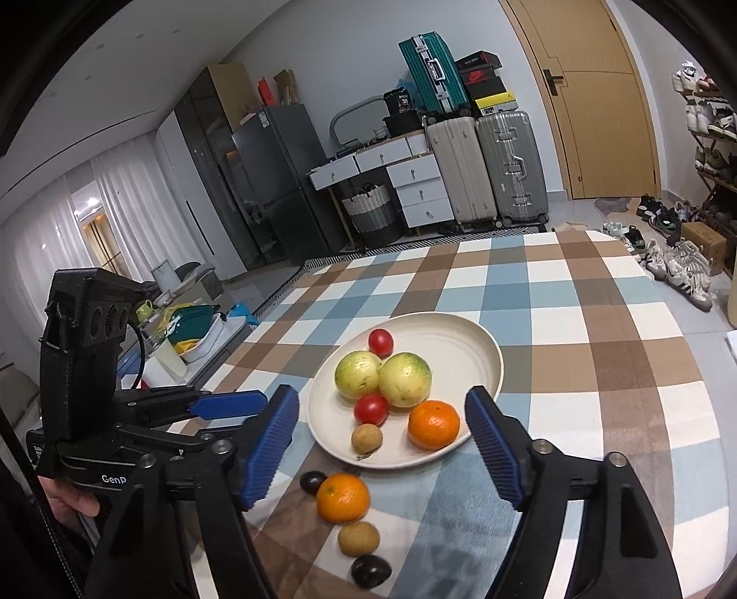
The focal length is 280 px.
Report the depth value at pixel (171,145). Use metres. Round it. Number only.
2.16
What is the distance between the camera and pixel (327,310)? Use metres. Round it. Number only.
0.49
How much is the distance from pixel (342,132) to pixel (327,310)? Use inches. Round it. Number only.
86
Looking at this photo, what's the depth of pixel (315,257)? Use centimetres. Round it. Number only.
238
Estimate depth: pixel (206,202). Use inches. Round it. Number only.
101
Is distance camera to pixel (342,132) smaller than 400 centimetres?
yes
